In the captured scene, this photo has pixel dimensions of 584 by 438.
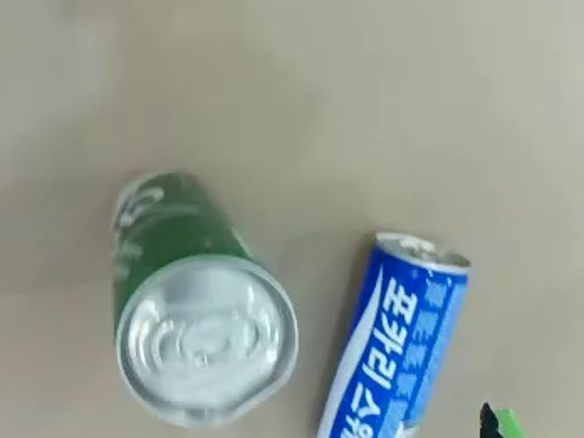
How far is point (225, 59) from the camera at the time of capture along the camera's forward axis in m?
0.277

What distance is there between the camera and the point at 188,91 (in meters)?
0.276

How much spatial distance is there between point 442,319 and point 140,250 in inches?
6.52

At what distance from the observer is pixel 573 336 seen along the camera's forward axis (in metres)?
0.389

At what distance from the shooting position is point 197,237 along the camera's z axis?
179 mm

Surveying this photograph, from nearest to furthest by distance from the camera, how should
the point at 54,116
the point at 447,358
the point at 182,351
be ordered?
the point at 182,351, the point at 54,116, the point at 447,358

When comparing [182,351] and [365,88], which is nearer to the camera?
[182,351]

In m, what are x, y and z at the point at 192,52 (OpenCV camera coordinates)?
(-0.045, -0.077, 0.272)

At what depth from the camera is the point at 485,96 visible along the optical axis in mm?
319

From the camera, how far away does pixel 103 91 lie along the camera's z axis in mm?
265

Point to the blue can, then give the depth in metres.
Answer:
(393, 358), 0.291 metres

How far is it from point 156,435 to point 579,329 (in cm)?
29.0

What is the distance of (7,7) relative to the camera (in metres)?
0.242

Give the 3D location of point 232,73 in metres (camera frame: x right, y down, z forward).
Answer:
(-0.028, -0.069, 0.280)

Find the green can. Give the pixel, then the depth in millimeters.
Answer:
(192, 318), 163 millimeters

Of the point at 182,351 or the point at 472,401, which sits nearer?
the point at 182,351

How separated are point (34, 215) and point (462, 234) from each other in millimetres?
230

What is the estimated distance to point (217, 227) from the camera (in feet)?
0.648
